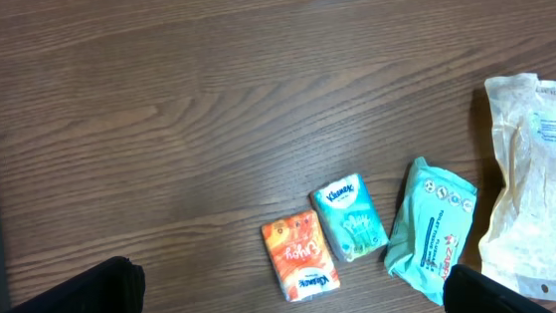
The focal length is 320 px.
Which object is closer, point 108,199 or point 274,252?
point 274,252

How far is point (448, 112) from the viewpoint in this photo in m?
0.352

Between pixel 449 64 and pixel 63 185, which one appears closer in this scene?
pixel 63 185

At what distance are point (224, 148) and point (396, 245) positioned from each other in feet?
0.646

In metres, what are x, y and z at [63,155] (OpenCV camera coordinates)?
(-0.211, -0.001, 0.325)

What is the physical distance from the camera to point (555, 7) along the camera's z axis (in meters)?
0.383

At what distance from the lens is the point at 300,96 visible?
0.347 meters

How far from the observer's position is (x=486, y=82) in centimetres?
33.9

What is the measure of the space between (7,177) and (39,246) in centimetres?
7.4

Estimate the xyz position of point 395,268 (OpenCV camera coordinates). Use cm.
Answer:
(11.2, 10.7, 30.0)

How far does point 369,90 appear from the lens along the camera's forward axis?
352mm

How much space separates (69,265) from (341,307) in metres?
0.262

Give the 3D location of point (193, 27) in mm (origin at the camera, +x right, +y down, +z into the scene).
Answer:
(-91, -139, 355)

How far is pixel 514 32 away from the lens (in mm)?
374

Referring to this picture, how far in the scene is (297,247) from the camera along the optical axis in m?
0.289

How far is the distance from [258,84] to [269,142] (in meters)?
0.064

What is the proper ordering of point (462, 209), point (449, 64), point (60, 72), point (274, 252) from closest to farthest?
point (274, 252) → point (462, 209) → point (60, 72) → point (449, 64)

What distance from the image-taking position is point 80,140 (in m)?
0.328

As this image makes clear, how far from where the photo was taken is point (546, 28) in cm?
37.7

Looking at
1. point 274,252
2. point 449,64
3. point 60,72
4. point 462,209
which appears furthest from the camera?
point 449,64

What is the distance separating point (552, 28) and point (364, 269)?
370 millimetres

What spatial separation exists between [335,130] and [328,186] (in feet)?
0.227

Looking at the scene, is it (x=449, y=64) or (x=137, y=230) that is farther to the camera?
(x=449, y=64)
